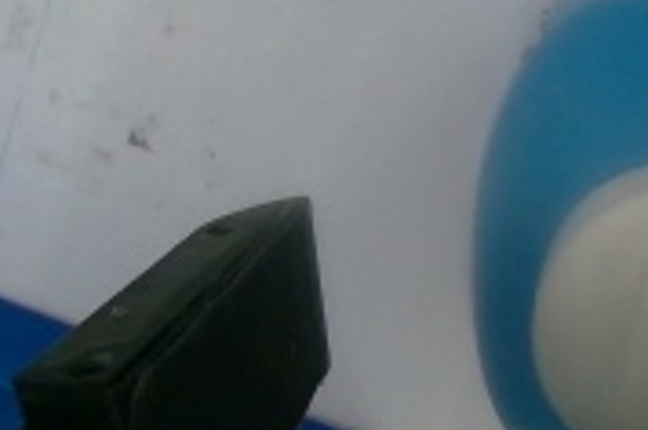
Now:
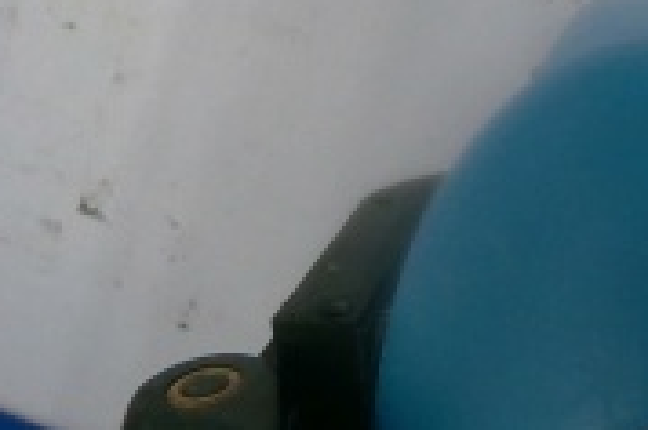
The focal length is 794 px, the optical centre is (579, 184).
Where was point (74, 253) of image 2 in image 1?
[122, 179]
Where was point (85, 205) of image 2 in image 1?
[134, 138]
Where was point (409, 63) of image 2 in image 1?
[419, 23]
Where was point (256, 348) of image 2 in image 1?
hidden
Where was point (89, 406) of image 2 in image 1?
hidden
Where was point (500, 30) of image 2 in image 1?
out of view
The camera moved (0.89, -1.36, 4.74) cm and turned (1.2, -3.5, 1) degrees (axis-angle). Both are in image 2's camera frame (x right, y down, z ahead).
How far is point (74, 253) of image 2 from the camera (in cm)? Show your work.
In image 1: (122, 179)
Lens distortion: small
Without the rotation = (122, 179) rotated by (-1.2, 3.5, -1) degrees = (184, 203)
Disparity in x = 184 - 74 = 110 px
Pixels from centre = 184 - 579 = -395 px
Depth = (focal length * move right - pixels from centre * move ahead) / disparity = (794 * 0.89 - (-395) * 4.74) / 110 = (706.66 - (-1872.3)) / 110 = 2578.96 / 110 = 23.4 cm
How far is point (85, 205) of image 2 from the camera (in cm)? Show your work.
In image 1: (134, 138)
Lens distortion: small
Without the rotation = (134, 138) rotated by (-1.2, 3.5, -1) degrees = (195, 163)
Disparity in x = 195 - 85 = 110 px
Pixels from centre = 195 - 579 = -384 px
Depth = (focal length * move right - pixels from centre * move ahead) / disparity = (794 * 0.89 - (-384) * 4.74) / 110 = (706.66 - (-1820.16)) / 110 = 2526.82 / 110 = 23.0 cm
